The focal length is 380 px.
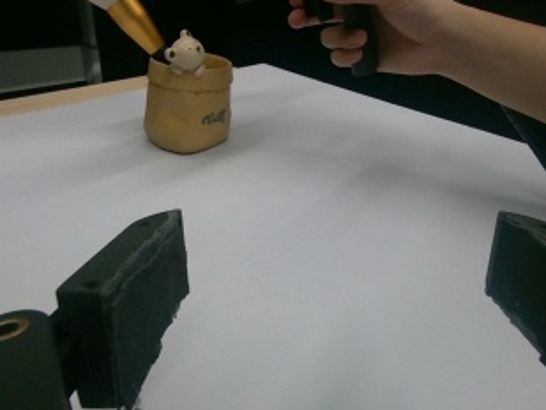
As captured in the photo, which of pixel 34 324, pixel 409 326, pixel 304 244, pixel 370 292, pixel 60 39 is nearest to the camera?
pixel 34 324

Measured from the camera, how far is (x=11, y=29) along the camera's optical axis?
1.58 m

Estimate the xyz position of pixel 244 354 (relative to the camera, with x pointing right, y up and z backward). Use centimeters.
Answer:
(-1.4, -7.7, -19.8)

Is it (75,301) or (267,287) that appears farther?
(267,287)

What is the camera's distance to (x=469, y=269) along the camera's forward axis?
276 millimetres

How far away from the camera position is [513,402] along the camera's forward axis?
0.19 meters

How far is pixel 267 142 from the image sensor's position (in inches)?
16.54

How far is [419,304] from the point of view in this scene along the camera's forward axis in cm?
24.0

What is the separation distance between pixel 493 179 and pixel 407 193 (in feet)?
0.42

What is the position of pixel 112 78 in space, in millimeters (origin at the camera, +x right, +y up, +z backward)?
(-773, 612, -1920)

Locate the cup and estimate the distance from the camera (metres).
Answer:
(188, 105), 0.346 metres

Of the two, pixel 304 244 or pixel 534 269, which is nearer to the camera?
pixel 534 269

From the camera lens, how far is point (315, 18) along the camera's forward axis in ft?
1.14

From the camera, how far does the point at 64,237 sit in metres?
0.26

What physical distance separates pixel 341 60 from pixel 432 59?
3.13 inches

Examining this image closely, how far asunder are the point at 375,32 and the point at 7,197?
32.0 cm

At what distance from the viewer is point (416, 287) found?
9.98 inches

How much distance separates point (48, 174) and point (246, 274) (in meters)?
0.19
